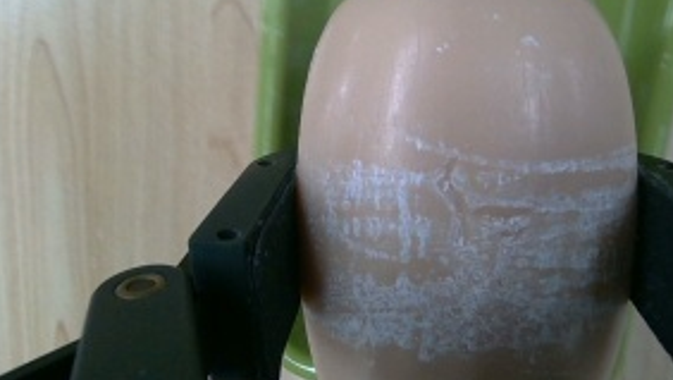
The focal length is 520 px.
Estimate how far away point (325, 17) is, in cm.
12.6
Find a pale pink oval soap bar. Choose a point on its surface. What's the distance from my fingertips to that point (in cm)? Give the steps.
Where the fingertips would meet: at (454, 188), depth ~ 11.2 cm
Pale pink oval soap bar: at (466, 170), depth ~ 6.4 cm
Forward = object depth - fingertip depth = 6.4 - 11.2 = -4.8 cm
Right of the fingertips ~ -0.3 cm
Down from the fingertips ~ -0.3 cm
Distance = sqrt(forward**2 + right**2 + down**2) = sqrt((-4.8)**2 + (-0.3)**2 + (-0.3)**2) = 4.8 cm
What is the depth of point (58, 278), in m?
0.175
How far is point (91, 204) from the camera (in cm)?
16.9
